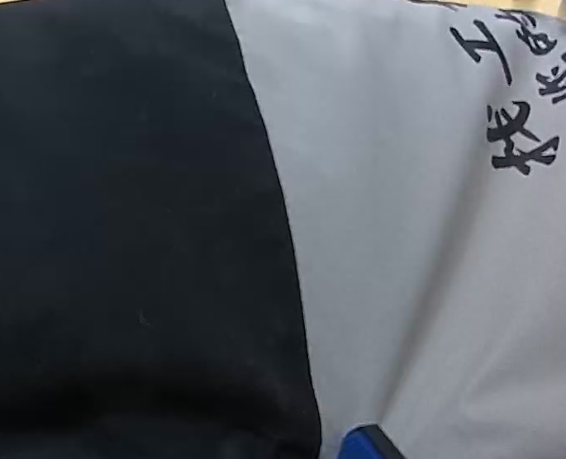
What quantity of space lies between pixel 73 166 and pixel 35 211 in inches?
0.54

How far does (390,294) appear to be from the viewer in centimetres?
12.7

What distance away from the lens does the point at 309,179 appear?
12.4 centimetres

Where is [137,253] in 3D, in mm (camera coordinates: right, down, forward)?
(-33, 5, 111)

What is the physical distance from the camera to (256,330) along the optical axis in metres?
0.12

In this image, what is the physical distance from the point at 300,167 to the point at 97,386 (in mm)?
71

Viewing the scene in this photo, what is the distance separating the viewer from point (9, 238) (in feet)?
0.34

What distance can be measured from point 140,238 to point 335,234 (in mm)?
47

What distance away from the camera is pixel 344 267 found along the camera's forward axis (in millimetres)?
124

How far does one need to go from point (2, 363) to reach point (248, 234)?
0.212ft

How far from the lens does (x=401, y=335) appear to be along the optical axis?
0.13 m

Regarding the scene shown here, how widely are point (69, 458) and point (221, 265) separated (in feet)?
0.19

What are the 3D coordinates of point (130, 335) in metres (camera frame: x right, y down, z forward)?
(-0.034, 0.024, 0.108)

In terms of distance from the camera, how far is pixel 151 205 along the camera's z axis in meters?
0.11

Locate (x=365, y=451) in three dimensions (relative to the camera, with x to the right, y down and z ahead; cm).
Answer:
(2.1, 4.8, 10.5)

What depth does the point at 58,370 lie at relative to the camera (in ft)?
0.34

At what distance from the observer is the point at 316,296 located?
0.12m

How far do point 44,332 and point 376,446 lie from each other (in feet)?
0.26
